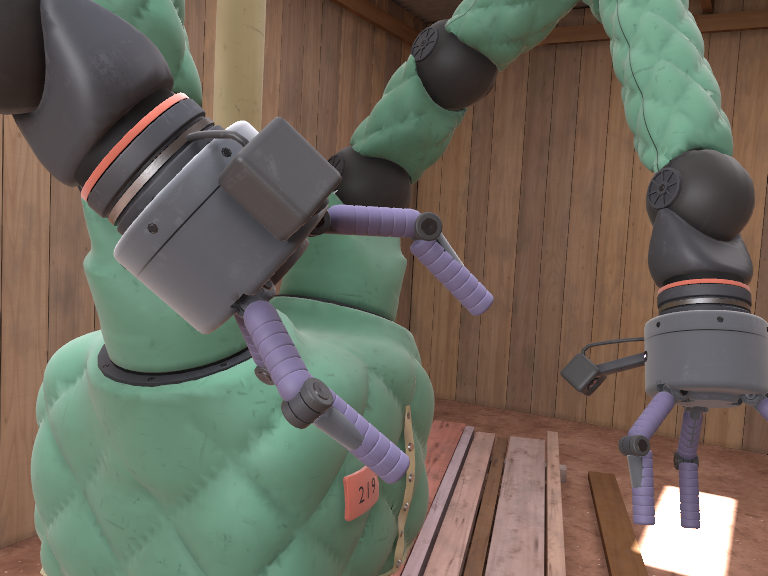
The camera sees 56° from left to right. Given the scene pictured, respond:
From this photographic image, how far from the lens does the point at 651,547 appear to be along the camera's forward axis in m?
2.90

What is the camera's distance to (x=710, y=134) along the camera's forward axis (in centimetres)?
55.0

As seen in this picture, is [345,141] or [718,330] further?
[345,141]

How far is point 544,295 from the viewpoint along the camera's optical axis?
4.90m

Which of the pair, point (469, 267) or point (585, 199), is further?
point (469, 267)

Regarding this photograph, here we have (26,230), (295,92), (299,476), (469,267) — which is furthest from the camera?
(469,267)

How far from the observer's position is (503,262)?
5.03 meters

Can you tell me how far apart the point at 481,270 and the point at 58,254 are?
3.08 metres

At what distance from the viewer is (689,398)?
1.646ft

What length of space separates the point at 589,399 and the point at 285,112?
8.855ft

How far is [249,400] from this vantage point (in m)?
0.59

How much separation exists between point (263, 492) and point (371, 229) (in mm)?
341

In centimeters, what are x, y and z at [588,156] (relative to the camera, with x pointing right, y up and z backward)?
(133.9, 86.1, -472.1)

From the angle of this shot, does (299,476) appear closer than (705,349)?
No

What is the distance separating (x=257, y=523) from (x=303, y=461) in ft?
0.20

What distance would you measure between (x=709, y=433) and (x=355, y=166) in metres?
4.25

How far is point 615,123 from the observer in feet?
15.19

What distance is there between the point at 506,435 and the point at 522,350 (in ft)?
2.54

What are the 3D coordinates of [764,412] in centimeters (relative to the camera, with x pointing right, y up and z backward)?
(25.5, -8.4, -48.3)

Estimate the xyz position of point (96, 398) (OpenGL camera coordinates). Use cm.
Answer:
(-24.8, -9.5, -62.3)

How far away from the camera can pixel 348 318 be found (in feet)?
2.58

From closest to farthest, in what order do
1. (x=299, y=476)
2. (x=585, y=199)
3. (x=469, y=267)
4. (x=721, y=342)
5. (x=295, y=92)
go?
(x=721, y=342)
(x=299, y=476)
(x=295, y=92)
(x=585, y=199)
(x=469, y=267)

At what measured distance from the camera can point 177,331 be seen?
0.58 meters
